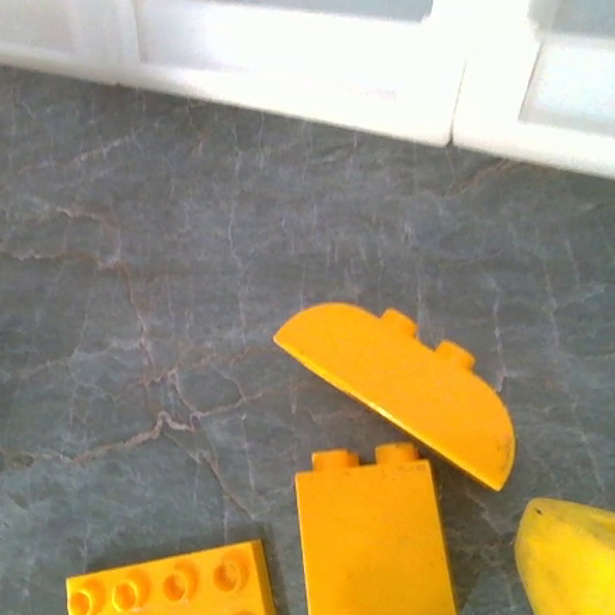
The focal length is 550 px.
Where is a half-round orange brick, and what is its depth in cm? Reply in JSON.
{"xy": [404, 388], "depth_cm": 12.9}
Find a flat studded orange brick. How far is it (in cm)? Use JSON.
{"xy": [173, 605], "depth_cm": 15.6}
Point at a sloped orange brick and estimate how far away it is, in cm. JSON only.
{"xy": [374, 551], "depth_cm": 12.2}
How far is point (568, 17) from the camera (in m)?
0.17
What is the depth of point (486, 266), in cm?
16.0
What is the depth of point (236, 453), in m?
0.17
